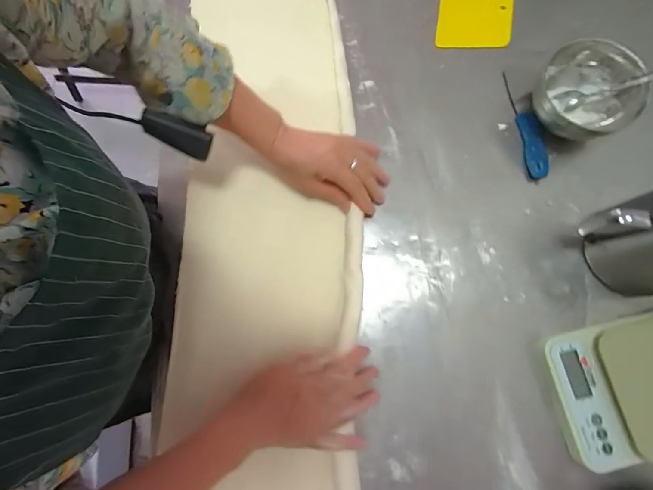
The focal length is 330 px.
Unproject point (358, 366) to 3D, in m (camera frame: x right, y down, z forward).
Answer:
(0.035, 0.136, 0.368)

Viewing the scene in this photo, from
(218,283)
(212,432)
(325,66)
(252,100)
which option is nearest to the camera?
(212,432)

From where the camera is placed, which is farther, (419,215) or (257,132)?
(419,215)

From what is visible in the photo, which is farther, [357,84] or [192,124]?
[357,84]

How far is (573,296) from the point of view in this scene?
41.1 cm

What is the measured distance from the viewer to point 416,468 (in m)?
0.382

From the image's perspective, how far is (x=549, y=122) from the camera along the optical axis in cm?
42.8

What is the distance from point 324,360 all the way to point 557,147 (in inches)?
16.69

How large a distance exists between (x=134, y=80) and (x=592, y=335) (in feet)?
1.846

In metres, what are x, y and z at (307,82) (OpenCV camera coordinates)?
(-0.028, -0.240, 0.486)

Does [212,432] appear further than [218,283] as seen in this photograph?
No

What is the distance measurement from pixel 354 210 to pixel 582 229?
0.272 m

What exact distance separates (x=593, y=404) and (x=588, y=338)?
0.238 feet

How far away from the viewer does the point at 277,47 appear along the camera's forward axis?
50.6cm

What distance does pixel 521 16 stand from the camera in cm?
66.8

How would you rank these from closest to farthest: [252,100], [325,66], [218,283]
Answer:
[252,100] < [218,283] < [325,66]

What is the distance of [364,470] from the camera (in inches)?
15.27

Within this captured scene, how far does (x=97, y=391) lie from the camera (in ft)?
0.651

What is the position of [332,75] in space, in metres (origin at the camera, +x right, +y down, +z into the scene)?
(0.008, -0.245, 0.477)

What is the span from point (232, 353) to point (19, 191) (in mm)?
277

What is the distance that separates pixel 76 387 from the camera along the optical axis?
0.184 meters

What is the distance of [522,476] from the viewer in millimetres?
374

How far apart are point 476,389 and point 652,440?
176mm
